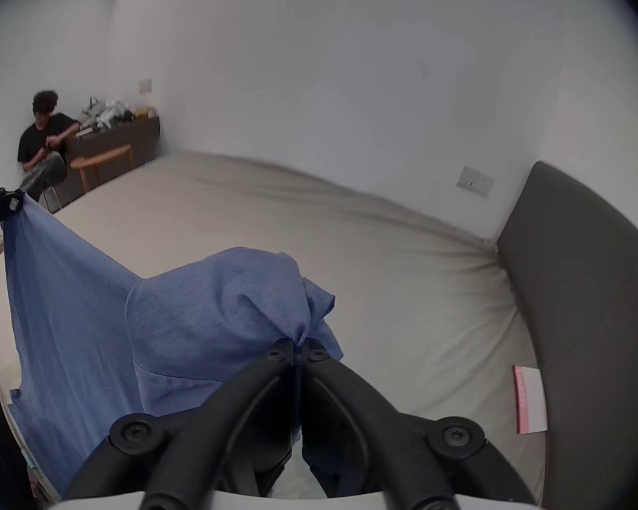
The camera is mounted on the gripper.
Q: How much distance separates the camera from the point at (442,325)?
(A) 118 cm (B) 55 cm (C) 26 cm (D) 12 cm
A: B
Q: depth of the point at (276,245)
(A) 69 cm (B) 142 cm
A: A
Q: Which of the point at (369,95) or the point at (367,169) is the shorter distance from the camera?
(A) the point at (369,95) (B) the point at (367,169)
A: A
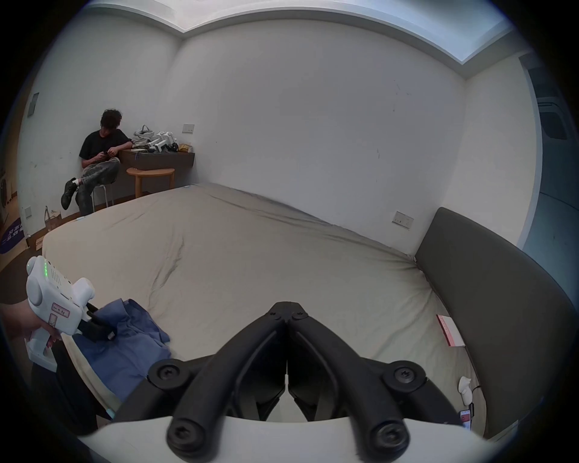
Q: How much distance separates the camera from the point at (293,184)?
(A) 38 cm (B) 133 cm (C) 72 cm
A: B
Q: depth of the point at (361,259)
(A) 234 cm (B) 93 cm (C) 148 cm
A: B
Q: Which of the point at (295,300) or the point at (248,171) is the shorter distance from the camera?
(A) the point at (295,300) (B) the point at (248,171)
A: A
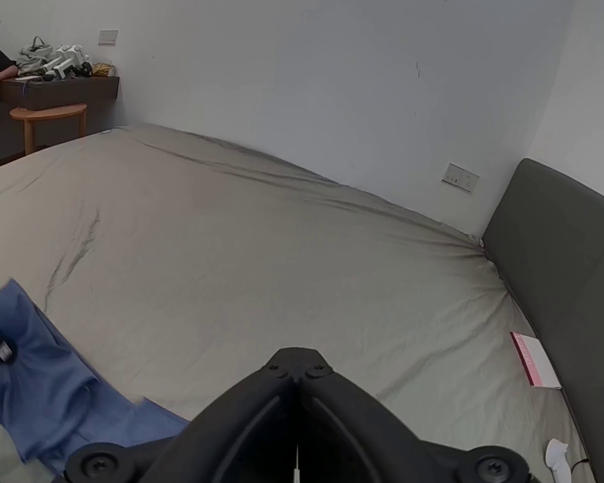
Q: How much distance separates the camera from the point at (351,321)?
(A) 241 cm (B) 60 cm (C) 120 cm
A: B
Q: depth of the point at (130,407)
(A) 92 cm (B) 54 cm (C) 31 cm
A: C
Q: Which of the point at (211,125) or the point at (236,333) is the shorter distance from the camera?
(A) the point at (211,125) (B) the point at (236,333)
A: B
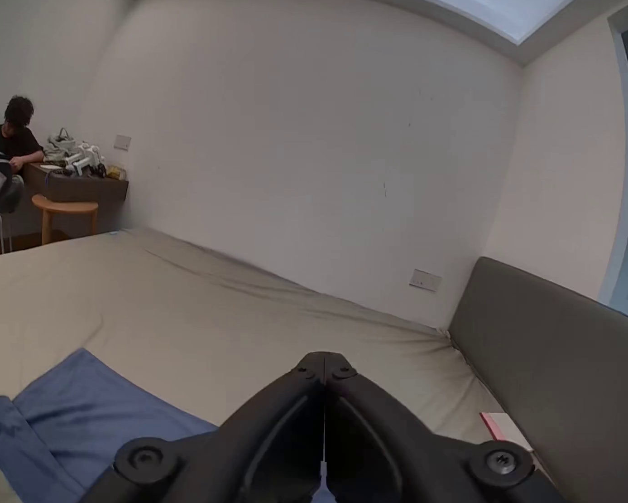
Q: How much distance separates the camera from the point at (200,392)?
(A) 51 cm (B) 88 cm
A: A
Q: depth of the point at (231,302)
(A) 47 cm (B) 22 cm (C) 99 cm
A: C
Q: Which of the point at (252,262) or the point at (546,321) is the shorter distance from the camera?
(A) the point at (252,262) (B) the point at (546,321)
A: B
